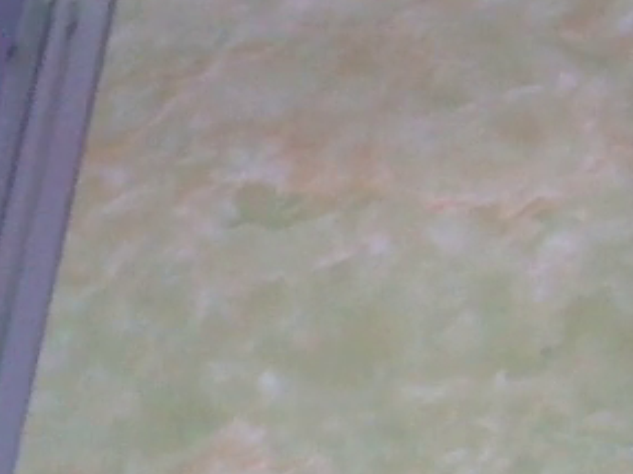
What is the distance between the camera and the surface at (446, 274)? In centimetres, please.
Answer:
Approximately 44 cm.
The surface at (616, 400) or the metal corner post @ (20, 210): which one is nearer the camera?
Answer:
That's the surface at (616, 400).
How far does the camera sit from the surface at (102, 276)? In centimetres, please.
Answer:
50 cm or so.
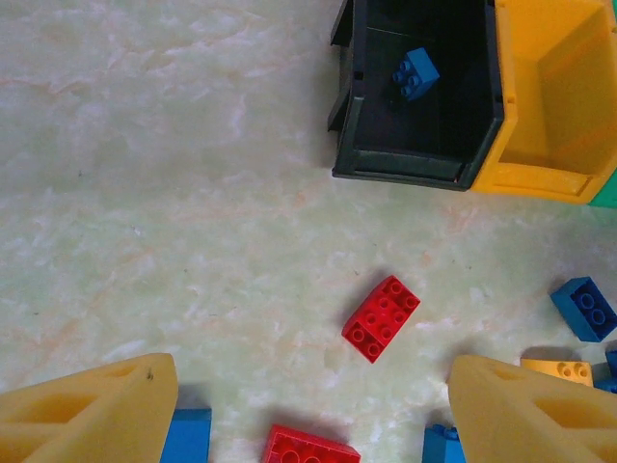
What is the distance between the camera and the black bin @ (410, 167)? In centimetres, please.
Answer:
Approximately 31 cm.
How far does the camera sit from the red brick @ (381, 316)? In centimetres, please.
Answer:
29 cm or so.
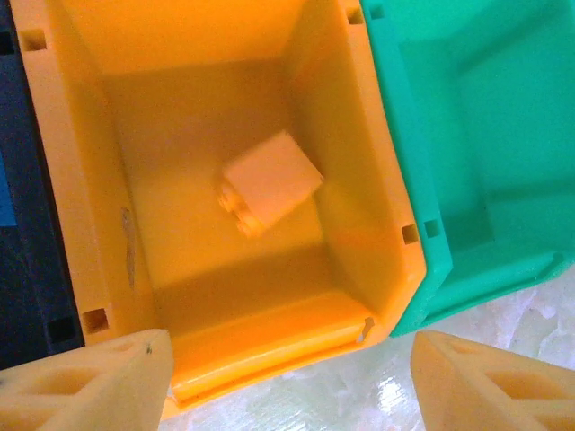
What is the distance between the camera and the surface at (465, 146)? In centimetres, please.
Answer:
Approximately 24 cm.
How far does the camera sit from the green bin @ (467, 135)? In centimetres, please.
Answer:
24 cm or so.
